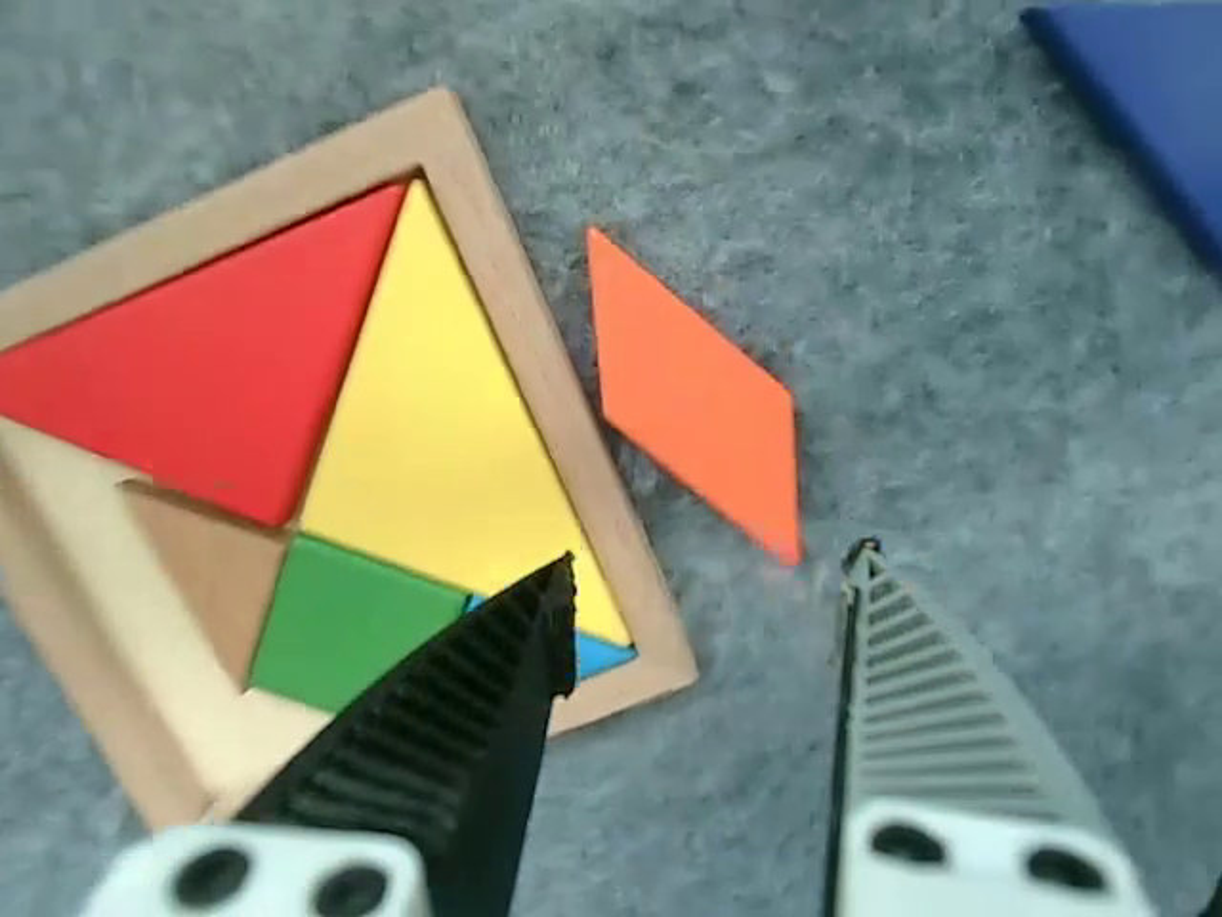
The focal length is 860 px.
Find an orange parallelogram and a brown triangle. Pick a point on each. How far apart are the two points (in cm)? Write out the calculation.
Orange parallelogram: pixel (697, 392), depth ~ 16.0 cm
Brown triangle: pixel (212, 575), depth ~ 16.7 cm
Offset across the image ~ 9.9 cm
Depth offset = 16.7 - 16.0 = 0.7 cm
Total distance = sqrt(offset across the image**2 + depth offset**2) = sqrt(9.9**2 + 0.7**2) = 9.9 cm
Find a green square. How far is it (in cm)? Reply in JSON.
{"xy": [354, 619], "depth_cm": 16.7}
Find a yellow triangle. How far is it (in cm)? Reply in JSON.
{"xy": [442, 430], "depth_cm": 15.9}
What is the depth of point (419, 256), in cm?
15.2
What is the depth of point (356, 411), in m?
0.158
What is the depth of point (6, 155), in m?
0.158
